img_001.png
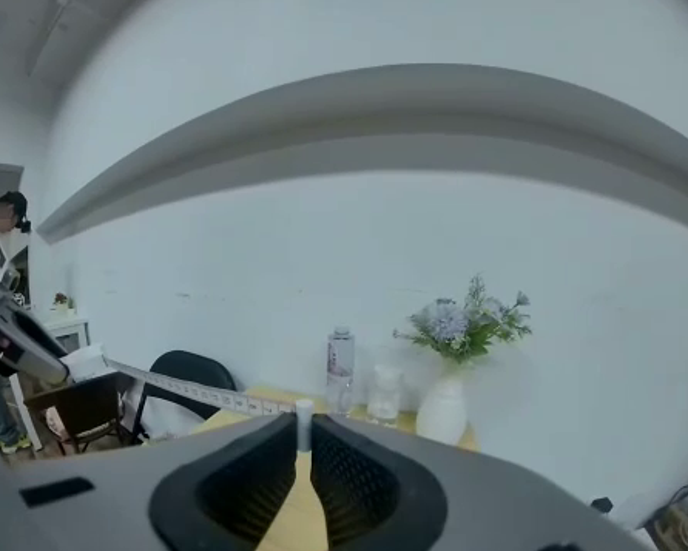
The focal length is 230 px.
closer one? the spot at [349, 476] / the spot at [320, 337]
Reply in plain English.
Pretty sure it's the spot at [349, 476].

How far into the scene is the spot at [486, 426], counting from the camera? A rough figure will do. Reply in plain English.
47 cm or so.

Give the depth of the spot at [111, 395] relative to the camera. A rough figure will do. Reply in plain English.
It's roughly 58 cm from the lens.

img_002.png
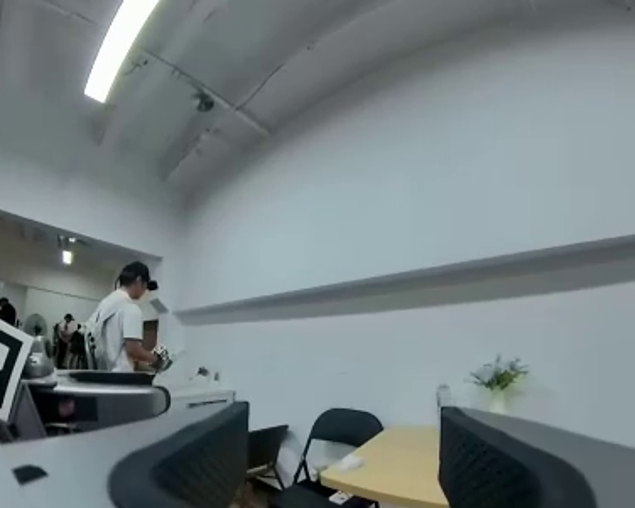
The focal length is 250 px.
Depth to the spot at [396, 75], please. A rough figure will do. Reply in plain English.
About 157 cm.

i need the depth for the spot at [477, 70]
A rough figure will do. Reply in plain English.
The depth is 118 cm.

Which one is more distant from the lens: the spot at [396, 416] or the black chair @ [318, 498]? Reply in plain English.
It's the spot at [396, 416].

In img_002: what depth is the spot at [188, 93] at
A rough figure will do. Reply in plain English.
213 cm, roughly.

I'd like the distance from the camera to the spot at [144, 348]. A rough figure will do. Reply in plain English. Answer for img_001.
Depth: 75 cm.

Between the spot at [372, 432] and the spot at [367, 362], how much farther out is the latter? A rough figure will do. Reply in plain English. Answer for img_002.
23 cm.

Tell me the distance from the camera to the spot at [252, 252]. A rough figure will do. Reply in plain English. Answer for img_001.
Approximately 62 cm.

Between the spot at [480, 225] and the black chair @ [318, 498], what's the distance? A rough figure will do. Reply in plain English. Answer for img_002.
My estimate is 141 cm.

